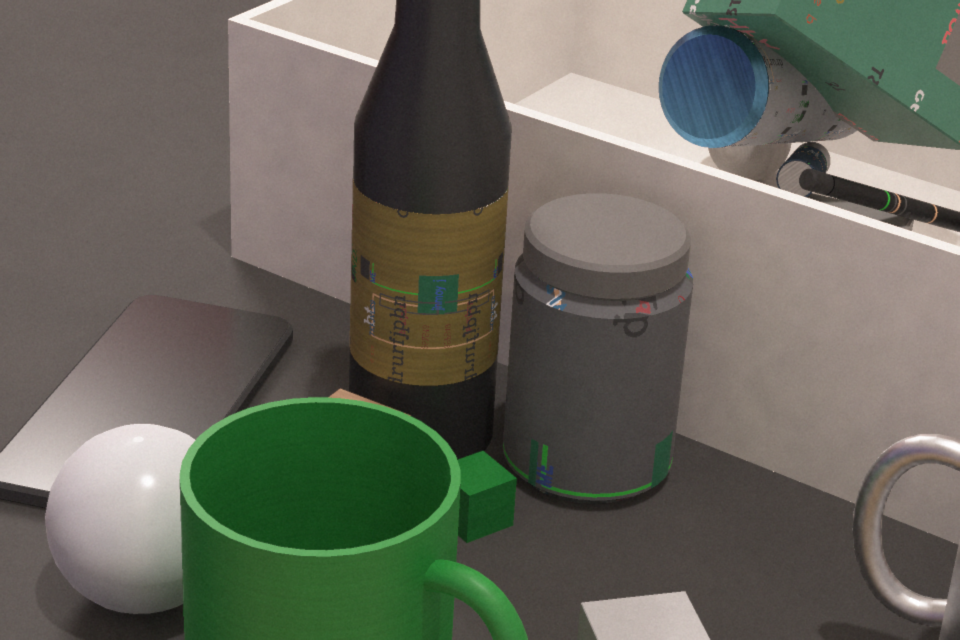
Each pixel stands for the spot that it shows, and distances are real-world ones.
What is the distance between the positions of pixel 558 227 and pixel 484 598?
0.203 m

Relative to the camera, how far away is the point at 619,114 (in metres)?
1.100

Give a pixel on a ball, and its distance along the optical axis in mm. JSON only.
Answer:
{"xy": [121, 518], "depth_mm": 664}

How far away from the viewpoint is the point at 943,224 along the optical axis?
2.902 feet

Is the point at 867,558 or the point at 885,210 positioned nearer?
the point at 867,558

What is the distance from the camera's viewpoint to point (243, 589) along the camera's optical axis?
58.1cm

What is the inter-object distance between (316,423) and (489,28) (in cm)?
45.7

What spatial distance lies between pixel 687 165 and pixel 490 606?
25.0 cm

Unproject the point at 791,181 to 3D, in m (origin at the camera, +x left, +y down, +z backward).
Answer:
(-0.139, -0.062, -0.882)

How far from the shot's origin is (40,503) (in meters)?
0.753

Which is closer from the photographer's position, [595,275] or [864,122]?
[595,275]

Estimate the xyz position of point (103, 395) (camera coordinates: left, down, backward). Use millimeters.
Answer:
(155, 31, -812)

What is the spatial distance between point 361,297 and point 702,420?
0.154 metres

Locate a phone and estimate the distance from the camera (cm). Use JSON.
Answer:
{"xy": [146, 383], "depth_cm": 82.2}

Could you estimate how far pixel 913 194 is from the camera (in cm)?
102.9

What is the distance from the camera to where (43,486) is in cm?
75.4

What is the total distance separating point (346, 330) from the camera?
0.884m

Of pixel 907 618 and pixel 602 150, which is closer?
pixel 907 618

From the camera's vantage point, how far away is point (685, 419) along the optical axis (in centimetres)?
81.9
